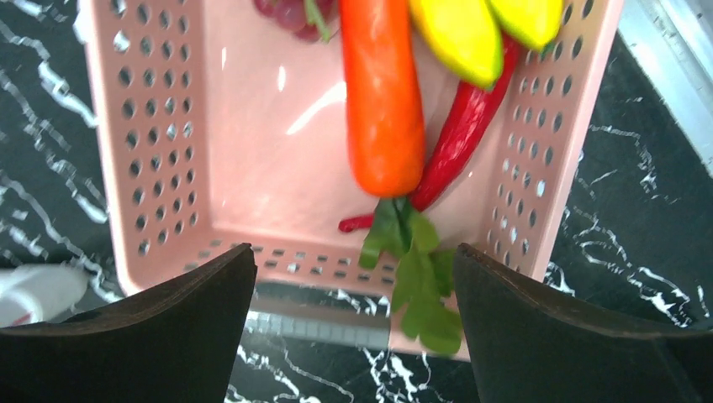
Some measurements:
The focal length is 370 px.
Q: Which side would I find the long red pepper on relative to my fingers, left or right?
A: My answer: right.
Q: Distance from the jaw tips to the orange carrot-like vegetable along the approach axis? Measure in centimetres.
A: About 6.8 centimetres.
Q: Along the gripper's forward direction, how far do the fingertips have left to the long red pepper? Measure in centimetres.
A: Close to 8.5 centimetres.
Q: Operator check: the orange carrot-like vegetable left or right of TCP?
A: Right, as far as I can tell.
